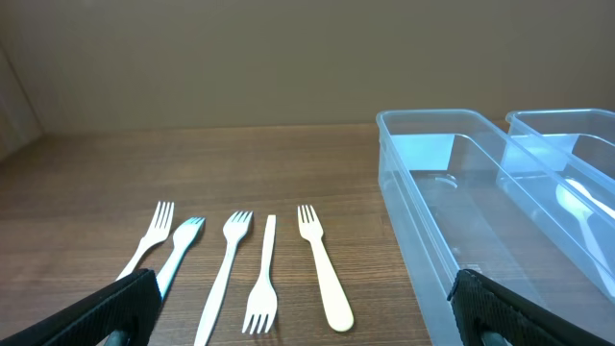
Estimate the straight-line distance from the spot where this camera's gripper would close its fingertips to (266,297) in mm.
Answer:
208

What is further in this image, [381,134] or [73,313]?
[381,134]

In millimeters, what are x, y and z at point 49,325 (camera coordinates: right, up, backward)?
(-51, -30, -61)

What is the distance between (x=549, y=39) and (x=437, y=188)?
378 millimetres

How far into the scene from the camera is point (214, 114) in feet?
2.020

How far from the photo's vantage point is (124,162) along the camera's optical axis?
51.1 centimetres

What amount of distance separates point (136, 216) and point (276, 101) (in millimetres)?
325

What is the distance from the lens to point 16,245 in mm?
354

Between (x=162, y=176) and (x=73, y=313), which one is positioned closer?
(x=73, y=313)

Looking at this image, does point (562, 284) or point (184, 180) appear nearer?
point (562, 284)

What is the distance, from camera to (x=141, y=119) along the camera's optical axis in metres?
0.619

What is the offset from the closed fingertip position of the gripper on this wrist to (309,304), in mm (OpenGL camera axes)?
(2, -83, -184)

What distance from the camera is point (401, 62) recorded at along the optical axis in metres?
0.565

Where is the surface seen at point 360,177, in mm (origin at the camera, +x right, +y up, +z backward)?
(76, -5, -454)

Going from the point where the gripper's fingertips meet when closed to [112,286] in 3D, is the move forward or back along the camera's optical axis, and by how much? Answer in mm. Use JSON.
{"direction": "back", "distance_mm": 17}

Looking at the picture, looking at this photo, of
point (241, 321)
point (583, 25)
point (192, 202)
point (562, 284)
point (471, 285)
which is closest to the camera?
point (471, 285)

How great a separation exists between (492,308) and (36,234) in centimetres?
47.5

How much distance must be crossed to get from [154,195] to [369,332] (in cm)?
33.2

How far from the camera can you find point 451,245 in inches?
13.22

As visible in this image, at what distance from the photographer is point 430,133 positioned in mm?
412

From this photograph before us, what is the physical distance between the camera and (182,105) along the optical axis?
0.605 metres

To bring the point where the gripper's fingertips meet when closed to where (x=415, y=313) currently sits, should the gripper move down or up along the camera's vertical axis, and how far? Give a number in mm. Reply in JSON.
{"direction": "down", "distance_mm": 88}

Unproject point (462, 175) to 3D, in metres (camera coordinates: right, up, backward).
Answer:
(0.214, -0.002, -0.432)

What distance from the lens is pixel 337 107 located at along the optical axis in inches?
24.02

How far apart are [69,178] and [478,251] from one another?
1.882 ft

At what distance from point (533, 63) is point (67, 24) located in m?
0.829

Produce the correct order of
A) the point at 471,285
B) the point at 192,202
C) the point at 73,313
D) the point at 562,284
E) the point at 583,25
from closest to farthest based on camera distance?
the point at 73,313, the point at 471,285, the point at 562,284, the point at 192,202, the point at 583,25
